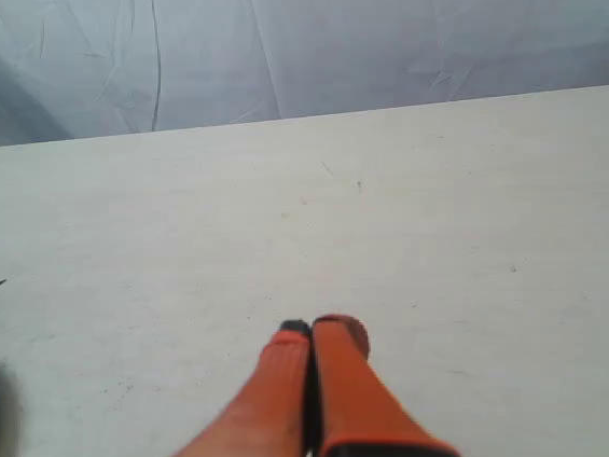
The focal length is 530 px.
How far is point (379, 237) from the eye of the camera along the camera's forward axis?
44.7cm

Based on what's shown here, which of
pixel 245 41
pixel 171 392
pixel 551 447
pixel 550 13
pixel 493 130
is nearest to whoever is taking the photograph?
pixel 551 447

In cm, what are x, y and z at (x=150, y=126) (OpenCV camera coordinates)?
(-26.3, -17.4, 91.4)

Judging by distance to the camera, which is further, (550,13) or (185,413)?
(550,13)

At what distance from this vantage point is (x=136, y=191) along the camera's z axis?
0.602 m

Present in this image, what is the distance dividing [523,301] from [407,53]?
18.64 inches

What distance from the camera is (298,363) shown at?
9.5cm

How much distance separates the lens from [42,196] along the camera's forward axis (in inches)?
24.97

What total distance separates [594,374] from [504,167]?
0.788 ft

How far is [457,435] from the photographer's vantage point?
292mm

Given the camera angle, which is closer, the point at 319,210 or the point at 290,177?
the point at 319,210

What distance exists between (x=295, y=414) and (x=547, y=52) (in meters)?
0.733

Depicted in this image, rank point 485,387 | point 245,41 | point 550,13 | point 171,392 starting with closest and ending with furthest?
point 485,387 < point 171,392 < point 550,13 < point 245,41

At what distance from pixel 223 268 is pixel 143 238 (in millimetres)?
110

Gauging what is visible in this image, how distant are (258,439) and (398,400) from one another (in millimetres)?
264

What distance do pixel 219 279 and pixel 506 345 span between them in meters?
0.227

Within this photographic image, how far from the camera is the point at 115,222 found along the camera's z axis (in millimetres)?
552

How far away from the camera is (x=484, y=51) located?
706mm

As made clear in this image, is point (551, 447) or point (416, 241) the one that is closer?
point (551, 447)

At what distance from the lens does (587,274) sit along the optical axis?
37.0cm

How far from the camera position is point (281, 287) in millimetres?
419

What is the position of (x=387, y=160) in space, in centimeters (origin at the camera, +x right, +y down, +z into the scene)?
(8.7, -7.2, 55.5)

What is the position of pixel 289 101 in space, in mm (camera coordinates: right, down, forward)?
(-23, -196, 820)
